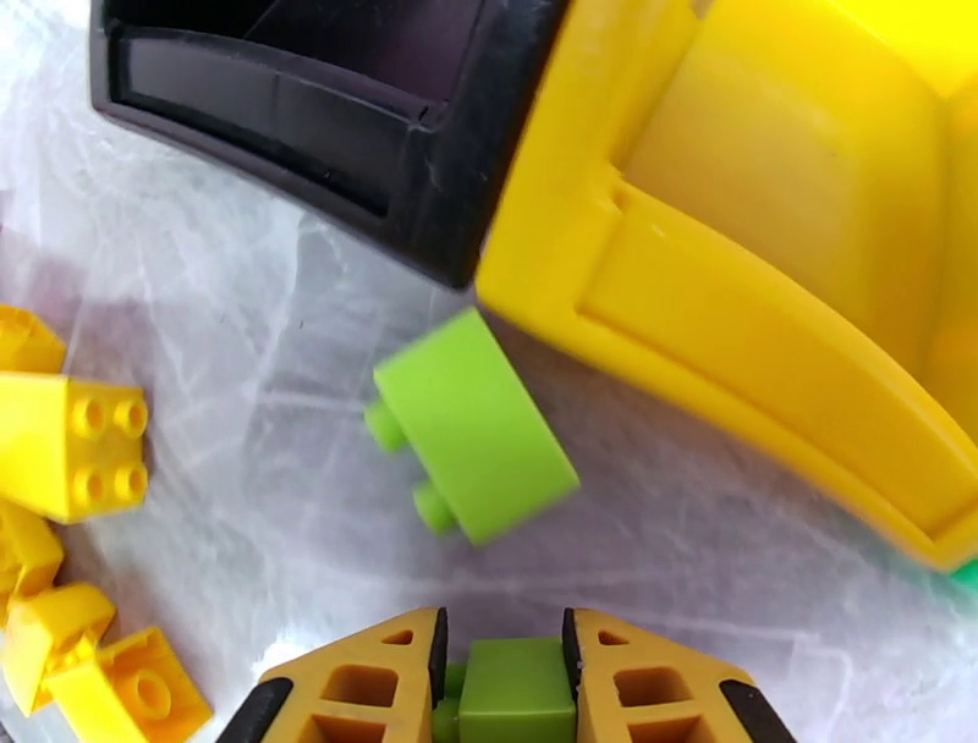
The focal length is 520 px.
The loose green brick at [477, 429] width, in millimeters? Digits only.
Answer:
19
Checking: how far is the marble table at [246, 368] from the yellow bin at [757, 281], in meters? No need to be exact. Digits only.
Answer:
0.11
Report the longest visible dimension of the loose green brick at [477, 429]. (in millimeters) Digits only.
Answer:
31
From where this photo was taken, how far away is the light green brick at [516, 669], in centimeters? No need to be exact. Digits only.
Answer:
8
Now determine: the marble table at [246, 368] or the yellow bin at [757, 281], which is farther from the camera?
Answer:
marble table
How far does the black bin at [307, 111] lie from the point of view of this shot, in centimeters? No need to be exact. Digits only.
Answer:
7
